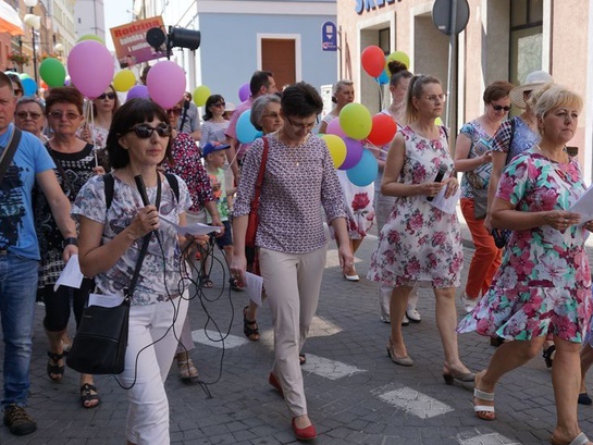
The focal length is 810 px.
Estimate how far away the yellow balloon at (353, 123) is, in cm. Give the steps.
Opposite edges: (355, 102), (355, 139)
Physical span ≈ 32.3 cm
Apparent span = 139 - 102 = 37 px
Distance = focal length × physical span / apparent span = 810 × 32.3 / 37 = 707.1 cm
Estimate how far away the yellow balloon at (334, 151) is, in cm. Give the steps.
Opposite edges: (323, 134), (338, 168)
Physical span ≈ 32.2 cm
Apparent span = √((338 - 323)² + (168 - 134)²) = 37 px
Distance = focal length × physical span / apparent span = 810 × 32.2 / 37 = 704.9 cm
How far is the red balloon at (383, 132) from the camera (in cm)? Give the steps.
Opposite edges: (386, 114), (377, 147)
Physical span ≈ 30.8 cm
Apparent span = √((386 - 377)² + (147 - 114)²) = 34 px
Distance = focal length × physical span / apparent span = 810 × 30.8 / 34 = 733.8 cm
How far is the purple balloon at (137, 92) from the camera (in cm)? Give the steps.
Opposite edges: (126, 96), (149, 96)
Physical span ≈ 24.6 cm
Apparent span = 149 - 126 = 23 px
Distance = focal length × physical span / apparent span = 810 × 24.6 / 23 = 866.3 cm
